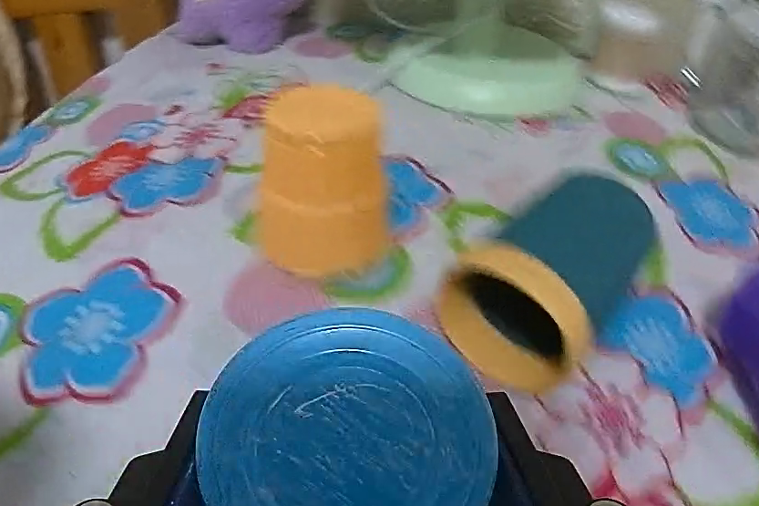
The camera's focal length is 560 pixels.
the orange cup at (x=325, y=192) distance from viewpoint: 24.3 cm
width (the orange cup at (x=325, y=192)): 5.7 cm
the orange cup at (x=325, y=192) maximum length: 9.1 cm
